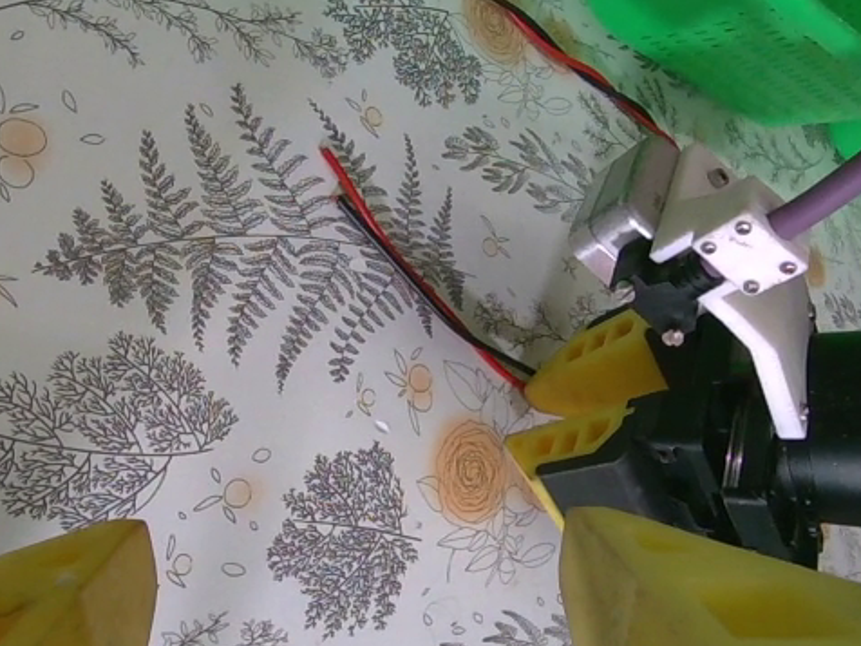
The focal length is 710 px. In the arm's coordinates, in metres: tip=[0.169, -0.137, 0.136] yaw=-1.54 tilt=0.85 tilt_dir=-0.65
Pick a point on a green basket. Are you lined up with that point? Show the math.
Green basket: at (798, 35)
Where the gripper would land if lowered straight down: (95, 480)
Error right in the image: about 0.249 m
Error up in the image: about 0.167 m
Image right, in the arm's axes = (cos(yaw), sin(yaw)) = (cos(-1.54), sin(-1.54)) = (0.031, -1.000)
Image up, in the arm's axes = (-sin(yaw), cos(yaw)) = (1.000, 0.031)
Move = error right * image right + error up * image up = 0.249 * (0.031, -1.000) + 0.167 * (1.000, 0.031) = (0.175, -0.244) m
Goal = tip + move = (0.169, -0.137) + (0.175, -0.244) = (0.344, -0.381) m
Length of the move = sqrt(0.175^2 + (-0.244)^2) = 0.300 m
Lined up (within 0.02 m)? 0.300 >= 0.02, so no
